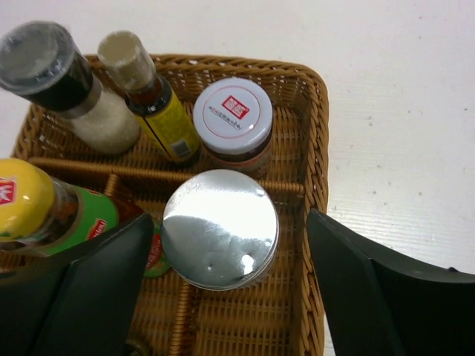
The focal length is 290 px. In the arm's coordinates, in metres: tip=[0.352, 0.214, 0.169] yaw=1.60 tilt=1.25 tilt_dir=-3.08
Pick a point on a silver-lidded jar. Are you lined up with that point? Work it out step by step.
Silver-lidded jar: at (220, 228)
Where the gripper would land if lowered vertically: (229, 218)
Error right in the image ≈ -0.003 m
Error up in the image ≈ -0.007 m
Image right, in the arm's axes = (cos(yaw), sin(yaw)) = (cos(1.60), sin(1.60)) = (-0.029, 1.000)
Image up, in the arm's axes = (-sin(yaw), cos(yaw)) = (-1.000, -0.029)
Move = error right × image right + error up × image up = -0.003 × (-0.029, 1.000) + (-0.007) × (-1.000, -0.029) = (0.007, -0.003) m
Target = tip + move = (0.352, 0.214) + (0.007, -0.003) = (0.359, 0.211) m
Distance to move = √(0.007² + (-0.003)²) = 0.008 m
Lined up (within 0.02 m)? 0.008 < 0.02, so yes
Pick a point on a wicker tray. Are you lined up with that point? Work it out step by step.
Wicker tray: at (272, 318)
Where the gripper would land if lowered vertically: (229, 218)
Error right in the image ≈ 0.021 m
Error up in the image ≈ -0.057 m
Image right, in the arm's axes = (cos(yaw), sin(yaw)) = (cos(1.60), sin(1.60)) = (-0.029, 1.000)
Image up, in the arm's axes = (-sin(yaw), cos(yaw)) = (-1.000, -0.029)
Move = error right × image right + error up × image up = 0.021 × (-0.029, 1.000) + (-0.057) × (-1.000, -0.029) = (0.056, 0.023) m
Target = tip + move = (0.352, 0.214) + (0.056, 0.023) = (0.408, 0.237) m
Distance to move = √(0.056² + 0.023²) = 0.061 m
Lined up (within 0.02 m)? 0.061 ≥ 0.02, so no
